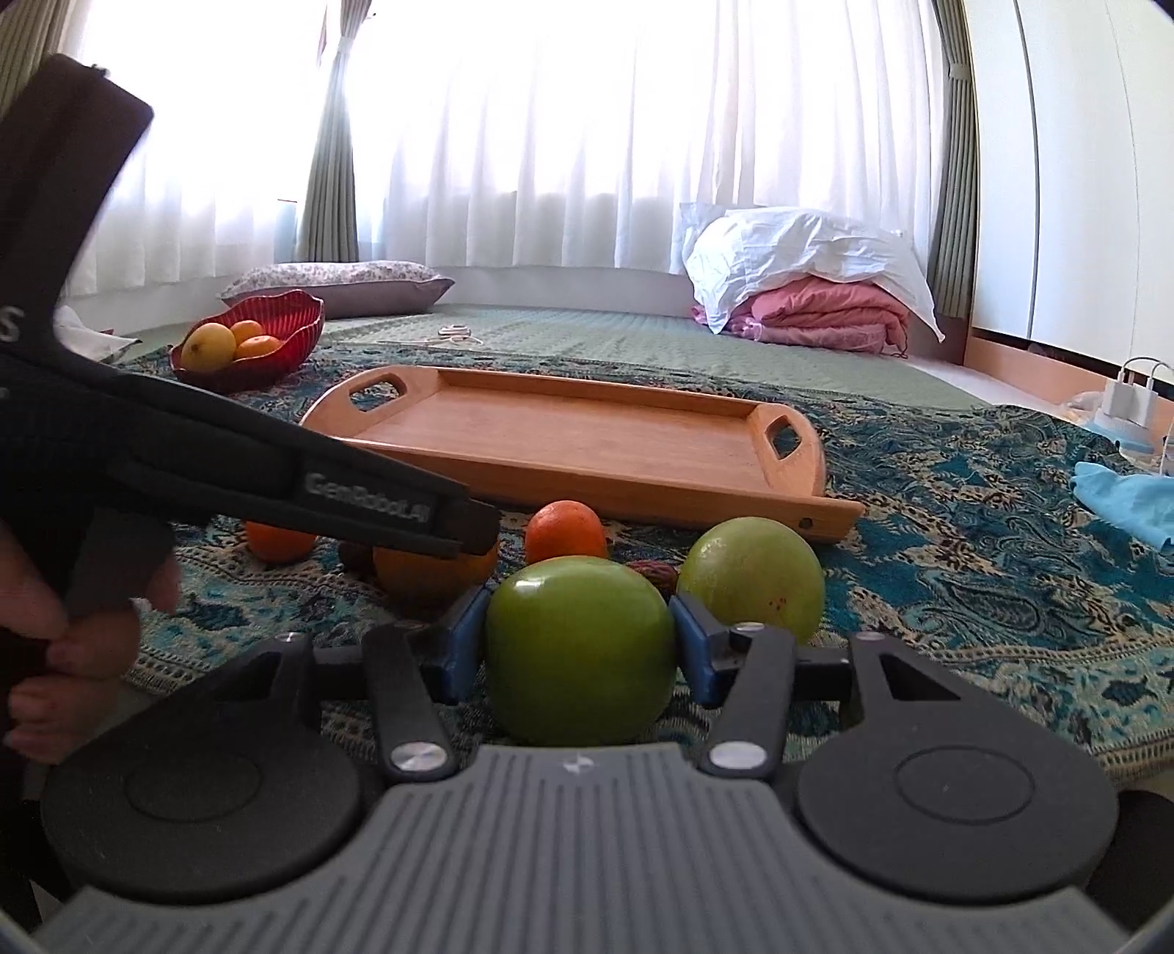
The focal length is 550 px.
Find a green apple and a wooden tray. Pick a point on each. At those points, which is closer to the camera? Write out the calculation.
Green apple: pixel (580, 647), depth ≈ 11.1 cm
Wooden tray: pixel (650, 455), depth ≈ 38.4 cm
Comparison: 11.1 < 38.4
Answer: green apple
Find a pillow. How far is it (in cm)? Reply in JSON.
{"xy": [352, 289], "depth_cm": 136.2}
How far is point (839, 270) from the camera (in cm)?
132.3
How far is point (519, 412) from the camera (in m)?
0.47
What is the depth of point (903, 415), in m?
0.64
